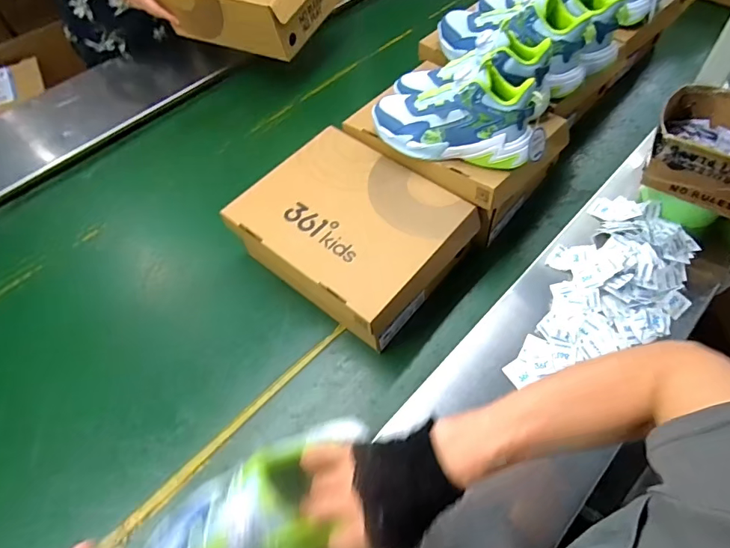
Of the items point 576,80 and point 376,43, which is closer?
point 576,80

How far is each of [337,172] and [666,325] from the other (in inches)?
21.33

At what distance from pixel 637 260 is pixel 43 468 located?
0.86 metres

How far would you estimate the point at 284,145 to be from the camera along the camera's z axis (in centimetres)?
96.5

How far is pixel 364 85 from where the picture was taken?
3.383ft

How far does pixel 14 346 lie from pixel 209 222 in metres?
0.34

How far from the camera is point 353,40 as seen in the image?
110.0 cm

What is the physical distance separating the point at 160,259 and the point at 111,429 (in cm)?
28.7

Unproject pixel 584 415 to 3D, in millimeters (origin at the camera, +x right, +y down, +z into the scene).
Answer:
(161, 103, 317)

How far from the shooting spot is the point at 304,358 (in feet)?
2.27

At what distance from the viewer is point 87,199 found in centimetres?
88.9

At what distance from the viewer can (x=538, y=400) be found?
335 mm

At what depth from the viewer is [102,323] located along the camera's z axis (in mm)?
741

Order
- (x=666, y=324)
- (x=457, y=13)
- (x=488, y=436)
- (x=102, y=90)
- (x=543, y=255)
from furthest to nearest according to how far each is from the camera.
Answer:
(x=102, y=90), (x=457, y=13), (x=543, y=255), (x=666, y=324), (x=488, y=436)

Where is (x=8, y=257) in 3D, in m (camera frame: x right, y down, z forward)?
(-0.598, -0.030, 0.833)

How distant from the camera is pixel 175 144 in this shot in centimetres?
94.2

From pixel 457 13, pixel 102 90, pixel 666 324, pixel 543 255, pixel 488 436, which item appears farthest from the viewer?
pixel 102 90

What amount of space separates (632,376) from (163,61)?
1.26 m

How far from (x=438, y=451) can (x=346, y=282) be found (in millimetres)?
300

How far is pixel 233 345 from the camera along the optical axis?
712mm

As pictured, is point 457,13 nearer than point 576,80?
No

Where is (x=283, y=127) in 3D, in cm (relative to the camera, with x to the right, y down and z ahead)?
(-17.0, -31.4, 98.4)

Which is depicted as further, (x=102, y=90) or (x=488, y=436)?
(x=102, y=90)
